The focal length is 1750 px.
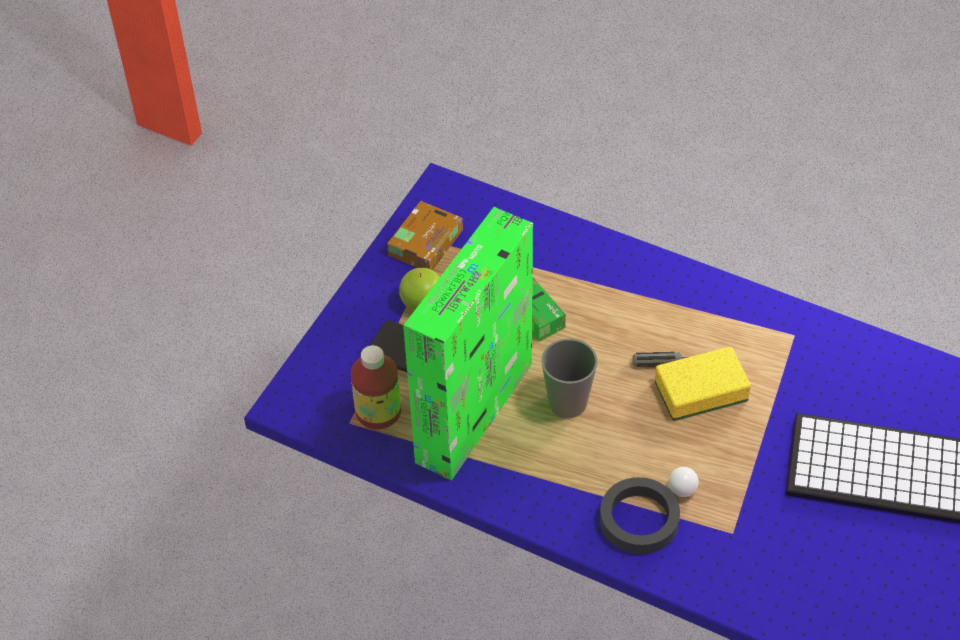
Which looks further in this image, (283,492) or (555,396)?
(283,492)

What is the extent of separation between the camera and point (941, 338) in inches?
138.03

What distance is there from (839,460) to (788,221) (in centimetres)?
141.9

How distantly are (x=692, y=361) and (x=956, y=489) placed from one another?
0.39 meters

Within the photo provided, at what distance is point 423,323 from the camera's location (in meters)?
2.14

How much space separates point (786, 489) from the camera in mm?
2338

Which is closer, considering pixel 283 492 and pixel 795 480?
pixel 795 480

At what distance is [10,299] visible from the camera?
3.61m

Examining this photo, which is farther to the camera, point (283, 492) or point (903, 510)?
point (283, 492)

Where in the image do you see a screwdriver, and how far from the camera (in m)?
(655,358), 2.460 m

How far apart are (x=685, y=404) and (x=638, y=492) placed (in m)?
0.14

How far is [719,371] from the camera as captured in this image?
95.34 inches

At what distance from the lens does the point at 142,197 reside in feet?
12.42

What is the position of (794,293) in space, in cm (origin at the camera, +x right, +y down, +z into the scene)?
(64.3, -5.4, 358.5)

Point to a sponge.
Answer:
[702, 383]

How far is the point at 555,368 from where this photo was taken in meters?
2.42

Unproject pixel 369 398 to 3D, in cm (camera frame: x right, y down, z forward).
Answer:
(-14.9, 10.6, 236.1)

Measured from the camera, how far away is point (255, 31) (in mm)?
4105

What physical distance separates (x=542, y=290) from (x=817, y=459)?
1.515 feet
